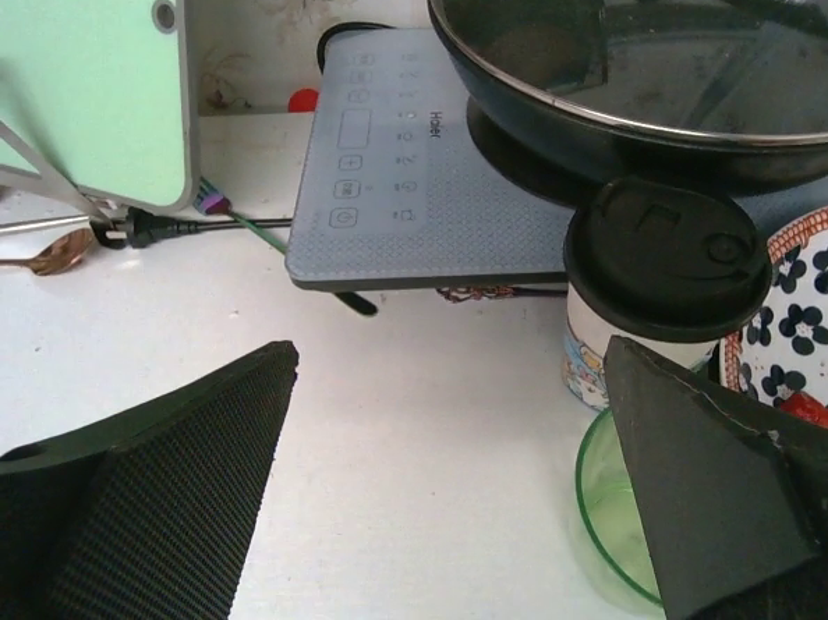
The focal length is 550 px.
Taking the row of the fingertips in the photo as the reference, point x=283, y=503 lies below it.
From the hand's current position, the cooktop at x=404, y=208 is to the left.
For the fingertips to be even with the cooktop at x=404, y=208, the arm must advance 18.2 cm.
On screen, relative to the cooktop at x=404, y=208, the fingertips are lower.
